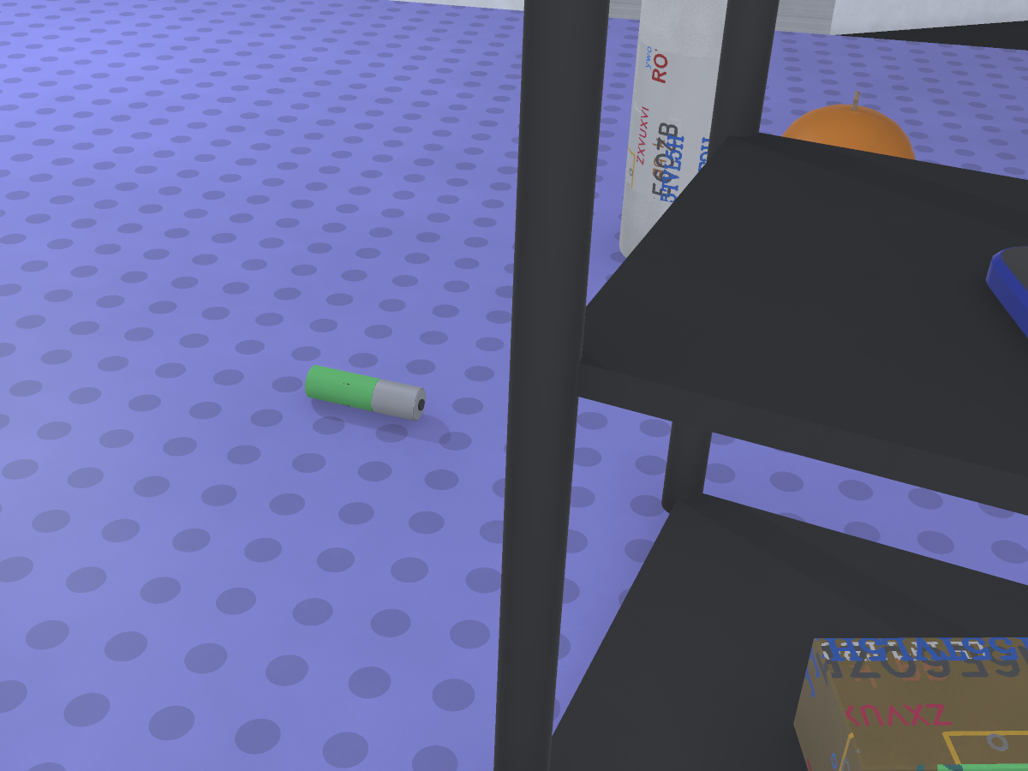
What depth does the camera see the surface at (994, 36) at? Reply in plain English.
The photo places the surface at (994, 36) at a depth of 386.9 cm.

How far apart are the battery located at (365, 392) and the surface at (379, 384) in real space, point to point? Reply in plain English.
The distance separating the battery located at (365, 392) and the surface at (379, 384) is roughly 0.7 cm.

What depth does the camera see the battery located at (365, 392) at? Reply in plain English.
From the lens, the battery located at (365, 392) is about 48.4 cm away.

Find the distance between the surface at (379, 384) and the camera. Reply in plain English.
In this image, the depth of the surface at (379, 384) is roughly 48.4 cm.

